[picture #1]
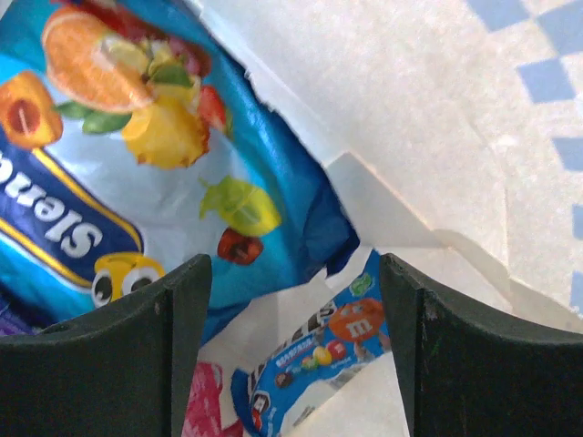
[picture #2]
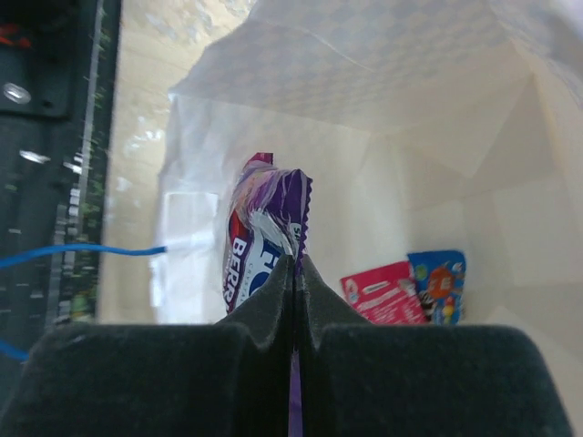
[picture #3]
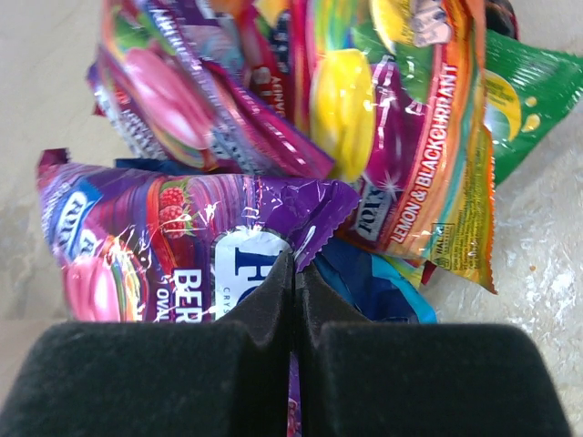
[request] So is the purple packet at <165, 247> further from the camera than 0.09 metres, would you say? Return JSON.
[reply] {"answer": true}
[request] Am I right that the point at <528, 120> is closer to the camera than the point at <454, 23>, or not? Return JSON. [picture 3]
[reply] {"answer": false}
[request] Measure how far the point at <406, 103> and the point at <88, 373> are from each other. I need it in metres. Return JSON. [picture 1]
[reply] {"answer_m": 0.271}
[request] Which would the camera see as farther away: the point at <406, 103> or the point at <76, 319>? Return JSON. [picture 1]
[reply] {"answer": "point at <406, 103>"}
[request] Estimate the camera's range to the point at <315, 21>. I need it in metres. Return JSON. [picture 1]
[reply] {"answer_m": 0.250}
